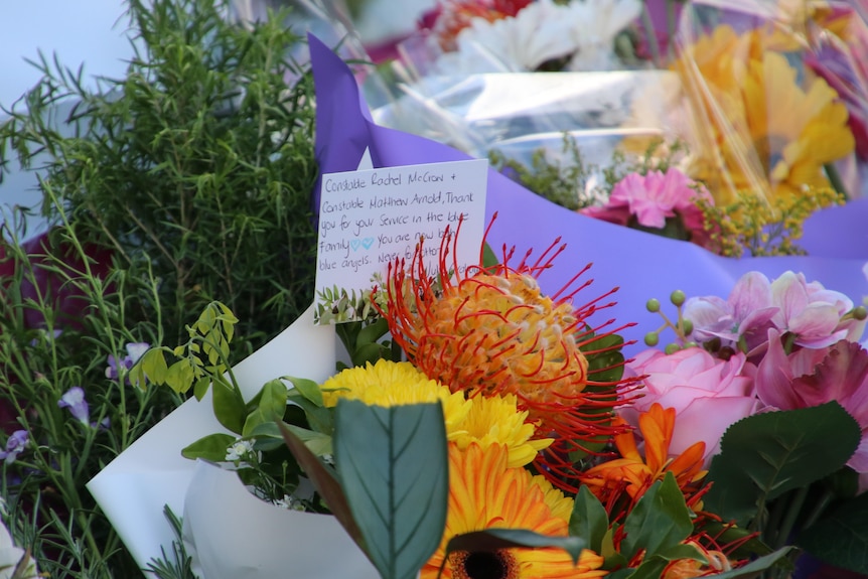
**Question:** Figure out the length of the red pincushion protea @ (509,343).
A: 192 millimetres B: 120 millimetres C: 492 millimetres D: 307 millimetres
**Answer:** B

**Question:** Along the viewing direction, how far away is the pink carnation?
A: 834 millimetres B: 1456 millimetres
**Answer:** A

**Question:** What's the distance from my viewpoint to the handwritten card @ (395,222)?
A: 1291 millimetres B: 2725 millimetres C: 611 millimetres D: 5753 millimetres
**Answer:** C

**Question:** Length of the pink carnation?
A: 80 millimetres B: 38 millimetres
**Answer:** A

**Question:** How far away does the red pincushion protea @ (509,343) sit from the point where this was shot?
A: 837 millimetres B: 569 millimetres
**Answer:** B

